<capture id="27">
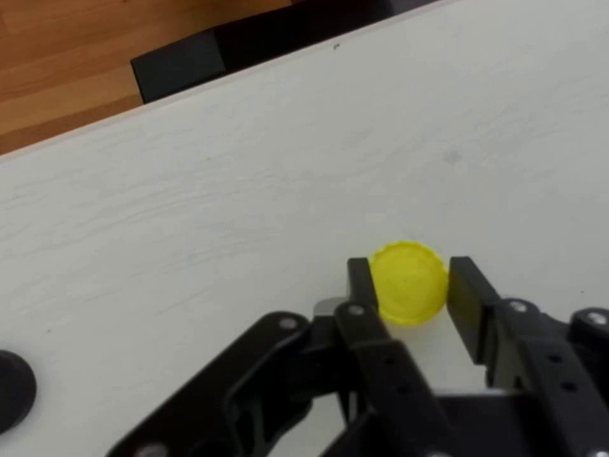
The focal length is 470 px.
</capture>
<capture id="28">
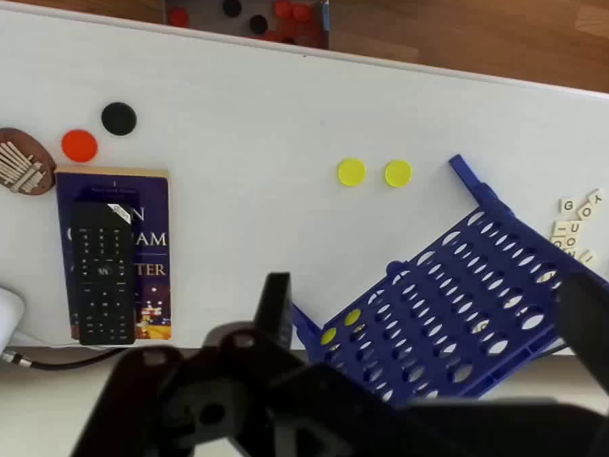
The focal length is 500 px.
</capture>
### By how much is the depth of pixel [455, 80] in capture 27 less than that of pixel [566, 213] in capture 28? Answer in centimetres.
40.1 cm

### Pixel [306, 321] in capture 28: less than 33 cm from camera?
no

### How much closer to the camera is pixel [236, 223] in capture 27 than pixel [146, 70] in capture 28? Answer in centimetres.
30.3 cm

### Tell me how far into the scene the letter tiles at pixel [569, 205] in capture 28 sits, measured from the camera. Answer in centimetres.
59.9 cm

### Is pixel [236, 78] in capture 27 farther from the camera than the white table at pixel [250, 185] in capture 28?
no

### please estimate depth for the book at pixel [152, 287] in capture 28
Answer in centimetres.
58.1 cm

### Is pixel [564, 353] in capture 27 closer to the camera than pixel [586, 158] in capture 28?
yes

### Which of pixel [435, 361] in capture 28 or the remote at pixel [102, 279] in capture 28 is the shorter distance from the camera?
pixel [435, 361] in capture 28

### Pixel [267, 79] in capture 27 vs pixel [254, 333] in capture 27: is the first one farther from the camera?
yes

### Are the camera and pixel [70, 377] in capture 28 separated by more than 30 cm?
yes

